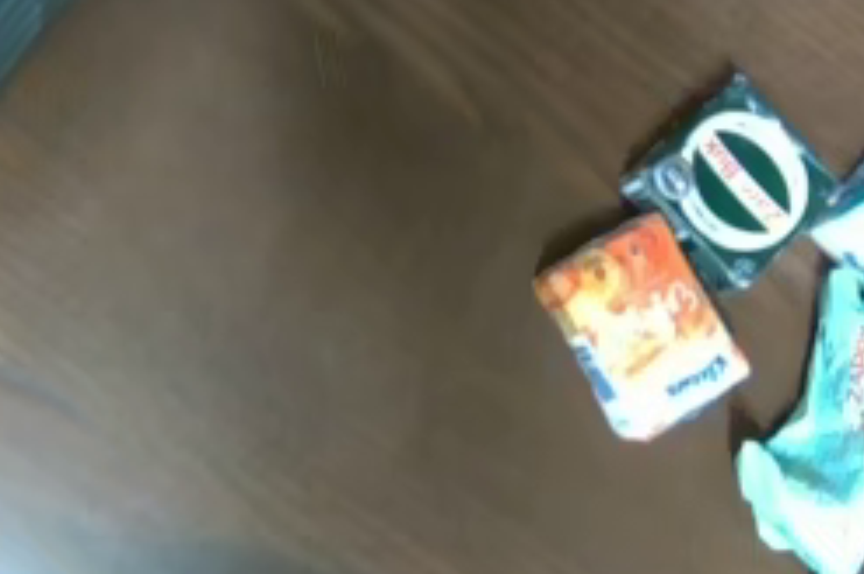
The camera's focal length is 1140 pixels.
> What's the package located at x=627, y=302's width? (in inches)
2.1
